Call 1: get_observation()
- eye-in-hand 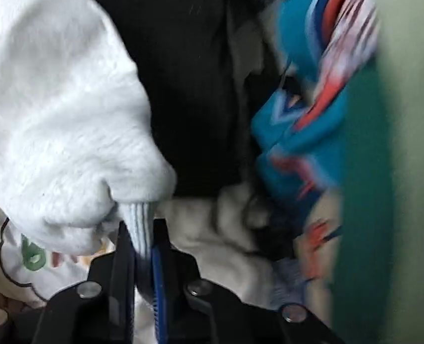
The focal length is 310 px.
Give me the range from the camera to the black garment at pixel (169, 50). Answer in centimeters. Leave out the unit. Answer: 27.2
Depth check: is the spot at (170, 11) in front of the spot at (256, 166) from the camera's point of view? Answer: Yes
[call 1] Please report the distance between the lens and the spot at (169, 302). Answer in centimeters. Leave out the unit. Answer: 7.6
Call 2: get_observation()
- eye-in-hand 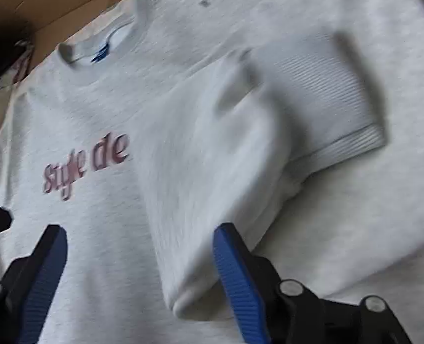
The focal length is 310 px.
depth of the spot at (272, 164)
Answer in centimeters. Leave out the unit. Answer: 16.2
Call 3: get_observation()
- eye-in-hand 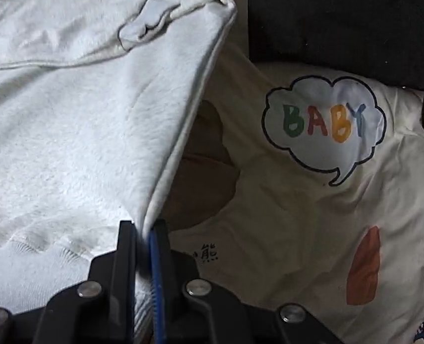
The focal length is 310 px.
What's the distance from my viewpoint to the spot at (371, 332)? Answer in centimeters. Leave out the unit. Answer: 31.9
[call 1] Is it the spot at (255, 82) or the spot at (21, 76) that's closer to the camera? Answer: spot at (21, 76)
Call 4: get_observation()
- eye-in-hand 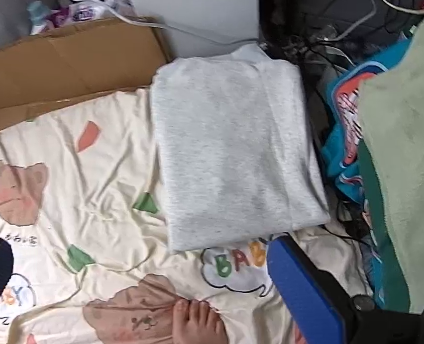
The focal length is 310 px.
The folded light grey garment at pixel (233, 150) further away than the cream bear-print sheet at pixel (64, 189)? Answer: No
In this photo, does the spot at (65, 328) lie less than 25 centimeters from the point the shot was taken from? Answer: No
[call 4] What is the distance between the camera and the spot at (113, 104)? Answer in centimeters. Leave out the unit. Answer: 69.8
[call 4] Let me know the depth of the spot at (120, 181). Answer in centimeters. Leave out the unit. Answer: 63.3
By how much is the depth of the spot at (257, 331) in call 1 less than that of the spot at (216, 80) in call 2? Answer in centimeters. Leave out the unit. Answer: 12.1
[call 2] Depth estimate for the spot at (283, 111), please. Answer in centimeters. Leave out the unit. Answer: 17.4
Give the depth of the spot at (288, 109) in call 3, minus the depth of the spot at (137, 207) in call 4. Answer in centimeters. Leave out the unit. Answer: -23.0
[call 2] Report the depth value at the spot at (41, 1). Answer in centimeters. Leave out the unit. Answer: 47.9
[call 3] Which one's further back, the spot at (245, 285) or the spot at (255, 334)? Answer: spot at (245, 285)
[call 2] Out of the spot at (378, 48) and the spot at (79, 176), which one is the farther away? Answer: spot at (79, 176)
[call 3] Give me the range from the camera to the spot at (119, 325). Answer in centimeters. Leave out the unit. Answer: 6.9
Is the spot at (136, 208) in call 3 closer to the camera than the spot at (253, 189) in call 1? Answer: Yes
